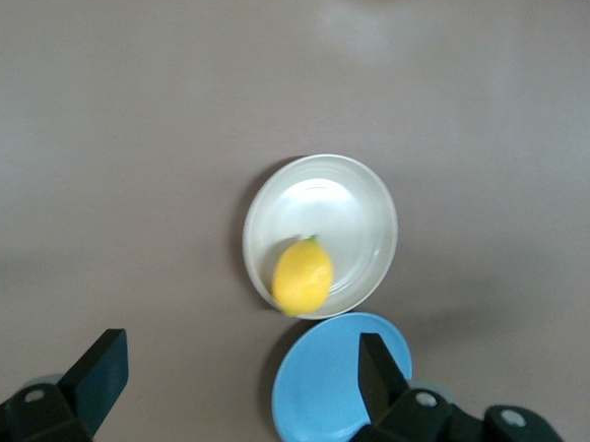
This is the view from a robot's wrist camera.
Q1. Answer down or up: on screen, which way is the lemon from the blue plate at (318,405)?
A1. up

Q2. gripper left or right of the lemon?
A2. left

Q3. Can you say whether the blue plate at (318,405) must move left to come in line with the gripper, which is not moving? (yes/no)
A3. yes

